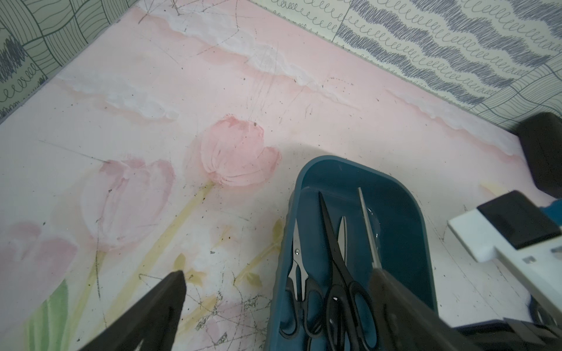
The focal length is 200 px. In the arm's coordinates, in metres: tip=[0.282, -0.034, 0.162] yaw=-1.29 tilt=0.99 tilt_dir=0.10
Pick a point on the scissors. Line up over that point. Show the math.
Scissors: at (309, 285)
Spot straight below the gripper: (243, 283)
Error right in the image ≈ 0.077 m
Error up in the image ≈ -0.003 m
Image right, in the arm's axes = (cos(yaw), sin(yaw)) = (cos(-1.29), sin(-1.29)) = (0.277, -0.961)
Image up, in the arm's axes = (-sin(yaw), cos(yaw)) = (0.961, 0.277)
Move = error right × image right + error up × image up = 0.077 × (0.277, -0.961) + (-0.003) × (0.961, 0.277) = (0.018, -0.075) m
Target = tip + move = (0.282, -0.034) + (0.018, -0.075) = (0.300, -0.109) m
Length of the move = √(0.018² + (-0.075)²) = 0.077 m
Lined up before moving (within 0.02 m)? 0.077 ≥ 0.02, so no
